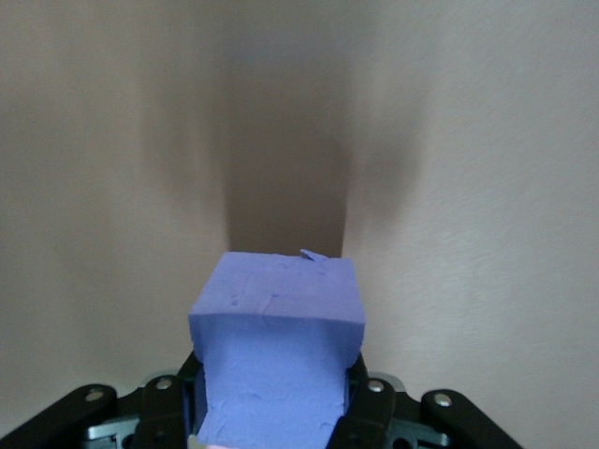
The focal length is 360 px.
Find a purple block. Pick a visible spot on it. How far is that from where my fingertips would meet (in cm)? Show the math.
Where the fingertips would meet: at (279, 365), depth ≈ 16.4 cm
Purple block: at (277, 322), depth ≈ 11.9 cm
Forward = object depth - fingertip depth = 11.9 - 16.4 = -4.5 cm
Right of the fingertips ≈ 0.2 cm
Down from the fingertips ≈ -3.1 cm
Total distance = √(forward² + right² + down²) = √((-4.5)² + 0.2² + (-3.1)²) = 5.5 cm
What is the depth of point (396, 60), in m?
0.168
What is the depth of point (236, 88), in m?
0.188
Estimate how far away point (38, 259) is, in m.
0.253
